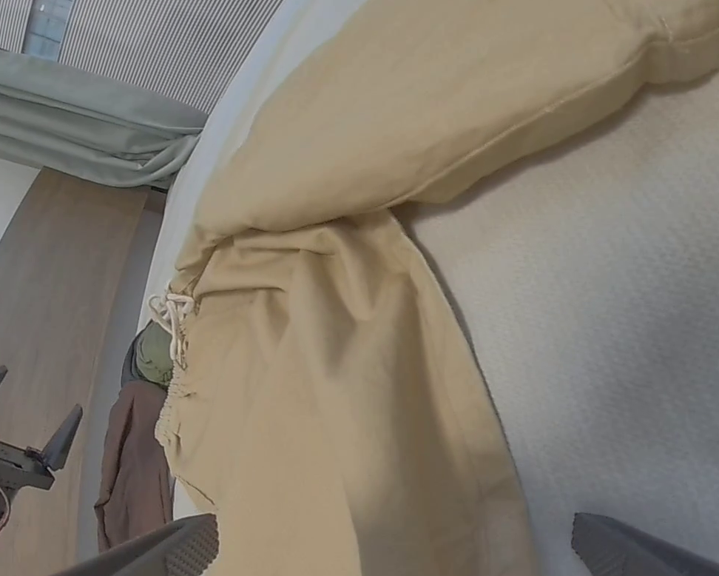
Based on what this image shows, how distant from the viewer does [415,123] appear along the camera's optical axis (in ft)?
0.400

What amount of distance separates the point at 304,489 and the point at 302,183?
0.447ft

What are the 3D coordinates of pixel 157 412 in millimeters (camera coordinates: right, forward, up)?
(-249, 425, -147)

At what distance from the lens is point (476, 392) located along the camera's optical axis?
0.106 meters

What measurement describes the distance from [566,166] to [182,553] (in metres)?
0.145

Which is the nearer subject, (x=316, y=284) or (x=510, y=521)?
(x=510, y=521)

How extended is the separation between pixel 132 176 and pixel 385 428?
134.4cm

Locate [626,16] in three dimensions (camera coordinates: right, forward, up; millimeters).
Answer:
(76, 84, 83)

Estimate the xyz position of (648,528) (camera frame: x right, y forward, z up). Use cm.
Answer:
(6.1, 5.8, -5.0)

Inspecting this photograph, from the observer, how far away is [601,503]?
0.069 meters

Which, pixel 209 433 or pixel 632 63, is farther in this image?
pixel 209 433

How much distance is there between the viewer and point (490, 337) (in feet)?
0.357

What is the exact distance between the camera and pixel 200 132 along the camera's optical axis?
3.935 ft

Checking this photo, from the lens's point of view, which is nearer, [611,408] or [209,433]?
[611,408]

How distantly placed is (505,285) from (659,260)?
0.045 metres

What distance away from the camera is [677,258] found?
7.1 cm

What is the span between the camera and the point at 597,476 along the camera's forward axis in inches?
2.82

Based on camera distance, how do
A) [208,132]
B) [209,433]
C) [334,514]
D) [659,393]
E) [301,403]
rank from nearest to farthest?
[659,393] < [334,514] < [301,403] < [209,433] < [208,132]

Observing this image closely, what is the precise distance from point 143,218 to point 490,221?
4.391ft

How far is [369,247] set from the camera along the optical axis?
0.158m

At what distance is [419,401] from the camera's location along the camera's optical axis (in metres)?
0.116

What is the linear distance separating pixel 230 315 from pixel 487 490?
0.246 metres

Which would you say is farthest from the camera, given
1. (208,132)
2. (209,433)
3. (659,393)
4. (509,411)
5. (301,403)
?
(208,132)
